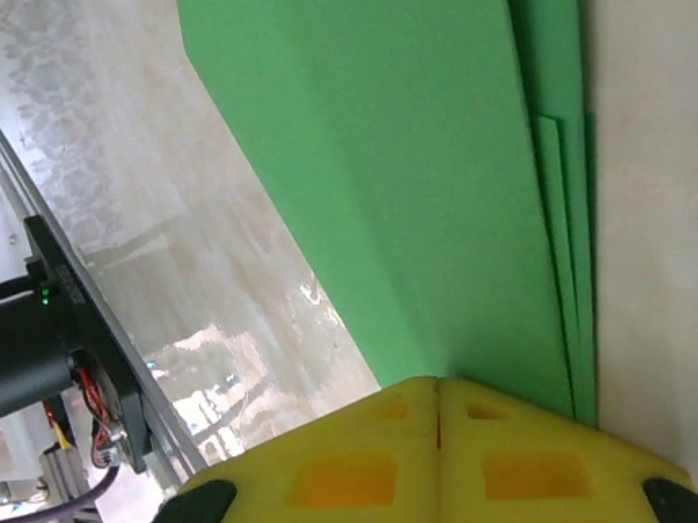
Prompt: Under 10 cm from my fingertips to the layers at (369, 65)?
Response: Yes.

